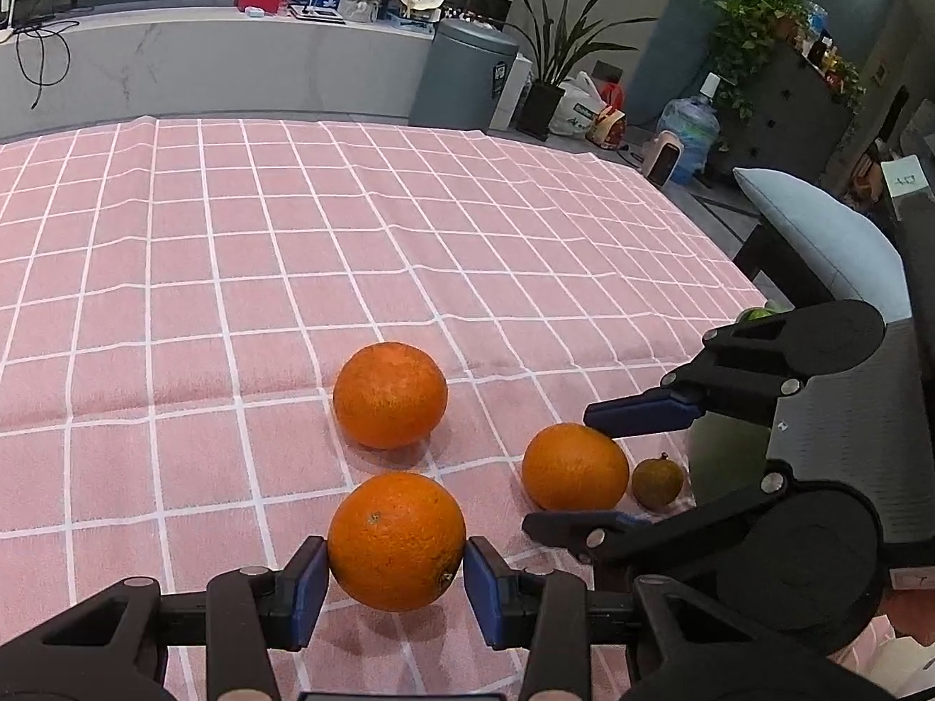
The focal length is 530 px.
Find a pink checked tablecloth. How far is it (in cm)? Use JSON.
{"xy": [130, 320], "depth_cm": 23.8}
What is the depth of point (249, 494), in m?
0.201
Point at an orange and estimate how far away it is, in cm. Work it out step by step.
Position in the image: (397, 542)
Endpoints: (365, 604), (428, 478)
Apparent span = √((428 − 365)² + (604 − 478)²) = 141 px
Real span ≈ 4.2 cm
Distance = focal length × real span ÷ apparent span = 530 × 4.2 ÷ 141 = 15.8 cm
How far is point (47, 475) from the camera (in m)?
0.179
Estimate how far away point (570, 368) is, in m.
0.298
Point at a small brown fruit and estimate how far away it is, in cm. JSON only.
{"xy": [658, 483], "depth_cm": 23.7}
